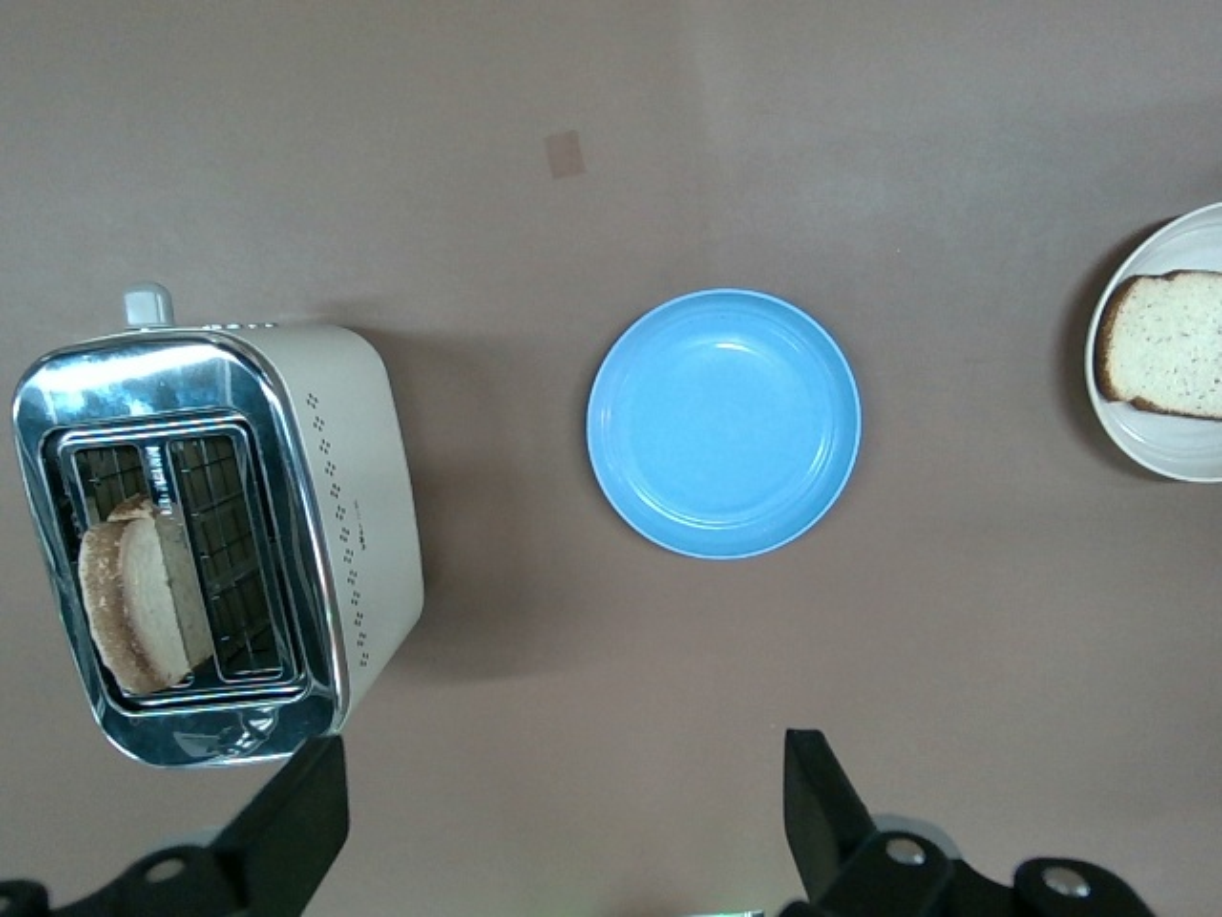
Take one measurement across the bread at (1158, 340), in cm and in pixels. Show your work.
Physical size ≈ 9.5 cm
Edge pixels: (1158, 277), (1158, 411)
Size in the image = 411 - 277 = 134 px
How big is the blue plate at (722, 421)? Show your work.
Physical size ≈ 19.9 cm
Edge pixels: (587, 424), (860, 424)
Size in the image = 860 - 587 = 273 px
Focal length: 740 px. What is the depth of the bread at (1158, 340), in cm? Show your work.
Depth = focal length · physical size / size in the image = 740 · 9.5 / 134 = 52.5 cm
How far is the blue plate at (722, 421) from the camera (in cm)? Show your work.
Depth = focal length · physical size / size in the image = 740 · 19.9 / 273 = 53.9 cm
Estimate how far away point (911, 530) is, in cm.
57.4
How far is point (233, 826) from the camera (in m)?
0.116
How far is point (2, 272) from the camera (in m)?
0.550
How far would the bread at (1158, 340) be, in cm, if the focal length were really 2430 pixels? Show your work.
Depth = focal length · physical size / size in the image = 2430 · 9.5 / 134 = 172.3 cm
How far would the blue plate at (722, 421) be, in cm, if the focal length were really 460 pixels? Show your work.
Depth = focal length · physical size / size in the image = 460 · 19.9 / 273 = 33.5 cm
